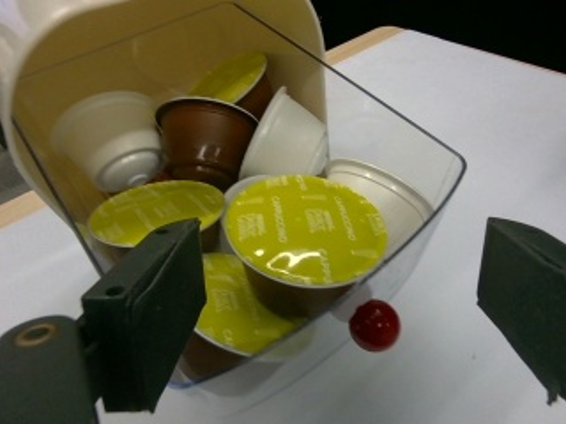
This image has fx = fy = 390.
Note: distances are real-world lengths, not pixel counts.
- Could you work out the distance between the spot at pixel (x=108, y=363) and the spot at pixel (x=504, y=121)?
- Approximately 424 millimeters
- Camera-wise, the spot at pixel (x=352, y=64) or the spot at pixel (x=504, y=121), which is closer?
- The spot at pixel (x=504, y=121)
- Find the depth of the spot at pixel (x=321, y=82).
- Approximately 181 millimeters
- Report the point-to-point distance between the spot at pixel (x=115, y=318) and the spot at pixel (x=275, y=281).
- Approximately 49 millimeters
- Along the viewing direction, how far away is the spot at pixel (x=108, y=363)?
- Approximately 67 millimeters
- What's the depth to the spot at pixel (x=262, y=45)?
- Approximately 200 millimeters
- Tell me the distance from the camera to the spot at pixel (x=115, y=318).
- Approximately 65 millimeters
